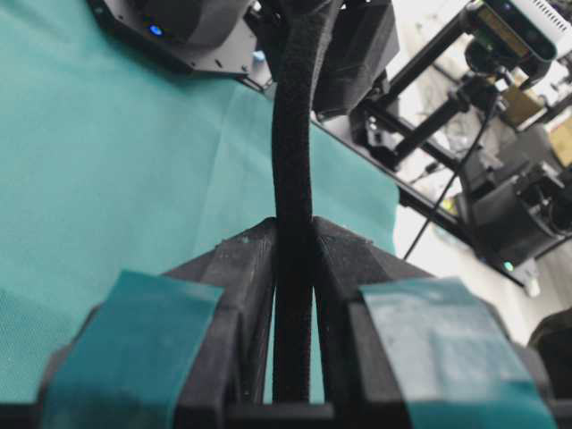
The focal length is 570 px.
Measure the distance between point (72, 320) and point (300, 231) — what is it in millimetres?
236

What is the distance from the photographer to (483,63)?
0.496m

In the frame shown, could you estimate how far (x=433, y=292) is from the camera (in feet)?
0.276

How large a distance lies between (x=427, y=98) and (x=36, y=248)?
3.938m

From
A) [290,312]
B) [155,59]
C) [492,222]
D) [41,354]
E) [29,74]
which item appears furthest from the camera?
[492,222]

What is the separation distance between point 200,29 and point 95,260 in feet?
0.938

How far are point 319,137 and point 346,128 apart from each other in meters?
0.111

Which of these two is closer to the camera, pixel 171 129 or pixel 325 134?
pixel 171 129

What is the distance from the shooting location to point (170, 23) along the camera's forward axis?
554 millimetres

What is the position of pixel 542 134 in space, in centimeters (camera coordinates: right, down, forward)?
(171.7, -49.2, 366.7)

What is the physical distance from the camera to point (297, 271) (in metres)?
0.153

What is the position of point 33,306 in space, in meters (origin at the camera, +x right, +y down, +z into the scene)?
(-0.141, 0.055, 0.329)

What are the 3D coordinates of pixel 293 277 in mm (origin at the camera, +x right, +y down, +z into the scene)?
(4, 18, 153)

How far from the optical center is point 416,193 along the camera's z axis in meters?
0.751

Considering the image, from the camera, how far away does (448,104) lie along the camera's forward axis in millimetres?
752

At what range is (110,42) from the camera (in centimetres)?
52.7

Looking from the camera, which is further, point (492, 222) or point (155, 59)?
point (492, 222)

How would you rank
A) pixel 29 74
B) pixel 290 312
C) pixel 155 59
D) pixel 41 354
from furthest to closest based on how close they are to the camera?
1. pixel 155 59
2. pixel 29 74
3. pixel 41 354
4. pixel 290 312

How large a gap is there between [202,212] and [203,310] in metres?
0.394

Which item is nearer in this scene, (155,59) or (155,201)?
(155,201)

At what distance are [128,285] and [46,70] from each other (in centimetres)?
41.7

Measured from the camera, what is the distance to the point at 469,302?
8.1 centimetres

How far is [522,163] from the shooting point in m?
0.813
